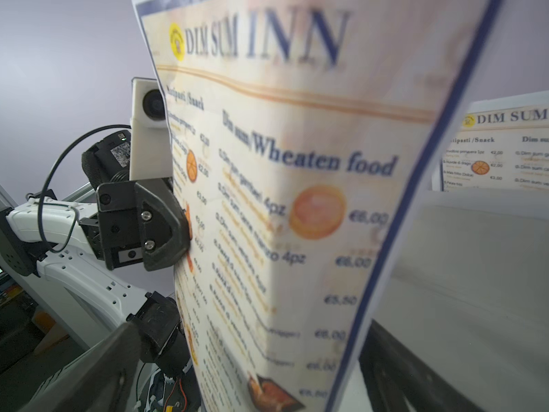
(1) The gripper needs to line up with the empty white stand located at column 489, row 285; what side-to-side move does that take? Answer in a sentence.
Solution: Laterally, the empty white stand located at column 489, row 285 lies away from the gripper tips by 15.4 centimetres right.
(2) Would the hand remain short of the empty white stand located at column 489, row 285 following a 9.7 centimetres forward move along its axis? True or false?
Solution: false
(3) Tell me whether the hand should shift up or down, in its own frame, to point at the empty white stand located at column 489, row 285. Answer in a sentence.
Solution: For pointing at the empty white stand located at column 489, row 285, the required vertical shift in gripper coordinates is down.
